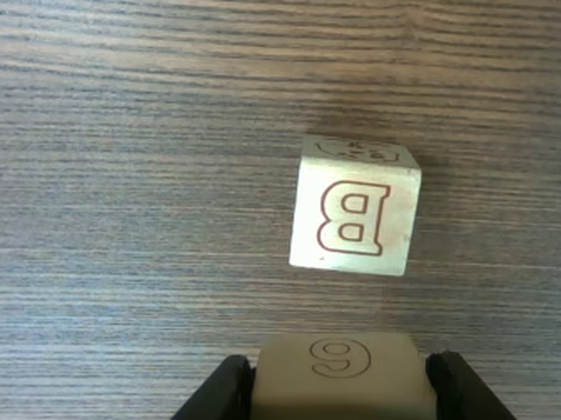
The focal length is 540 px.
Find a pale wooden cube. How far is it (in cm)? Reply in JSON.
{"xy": [344, 395], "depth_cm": 8.0}
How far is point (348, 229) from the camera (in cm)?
13.7
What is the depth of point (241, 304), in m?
0.176
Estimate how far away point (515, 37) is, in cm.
15.4
